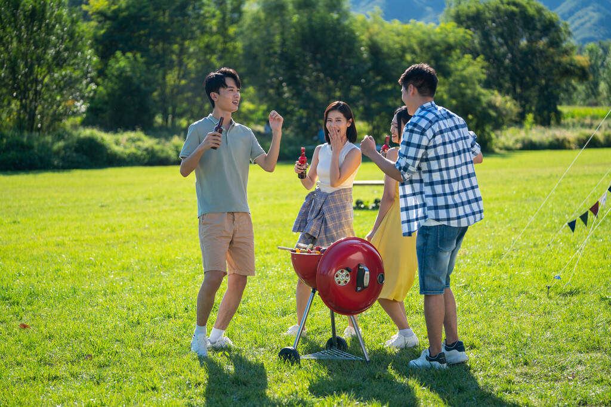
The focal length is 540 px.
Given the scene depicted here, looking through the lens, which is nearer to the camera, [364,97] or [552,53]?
[364,97]

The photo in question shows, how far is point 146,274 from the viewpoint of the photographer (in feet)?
23.1

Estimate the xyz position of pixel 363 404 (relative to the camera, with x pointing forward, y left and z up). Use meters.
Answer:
(3.56, -0.38, -1.32)

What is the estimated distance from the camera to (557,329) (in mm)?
4758

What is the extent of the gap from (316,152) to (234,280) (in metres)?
1.41

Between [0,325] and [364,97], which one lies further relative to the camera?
[364,97]

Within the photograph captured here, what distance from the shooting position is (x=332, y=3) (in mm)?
42062

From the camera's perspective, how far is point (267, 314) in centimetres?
550

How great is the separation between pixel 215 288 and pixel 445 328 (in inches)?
74.2

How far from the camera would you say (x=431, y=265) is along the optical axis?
12.9 ft

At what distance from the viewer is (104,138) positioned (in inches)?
1133

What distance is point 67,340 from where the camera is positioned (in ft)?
15.7

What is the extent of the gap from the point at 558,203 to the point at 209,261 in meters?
9.33

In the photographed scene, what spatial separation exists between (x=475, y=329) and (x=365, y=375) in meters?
1.38

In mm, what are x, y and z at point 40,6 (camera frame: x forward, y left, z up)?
(27125, 13245, 9863)

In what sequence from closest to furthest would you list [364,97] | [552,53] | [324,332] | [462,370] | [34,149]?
1. [462,370]
2. [324,332]
3. [34,149]
4. [364,97]
5. [552,53]

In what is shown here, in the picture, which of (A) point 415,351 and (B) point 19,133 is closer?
(A) point 415,351

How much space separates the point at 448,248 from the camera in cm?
391

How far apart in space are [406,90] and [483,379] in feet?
7.13

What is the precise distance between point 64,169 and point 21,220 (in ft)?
49.5

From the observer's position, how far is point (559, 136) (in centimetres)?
4178

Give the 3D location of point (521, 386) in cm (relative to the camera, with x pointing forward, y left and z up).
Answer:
(377, -150, -127)

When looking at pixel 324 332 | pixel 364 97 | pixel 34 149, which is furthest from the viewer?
pixel 364 97
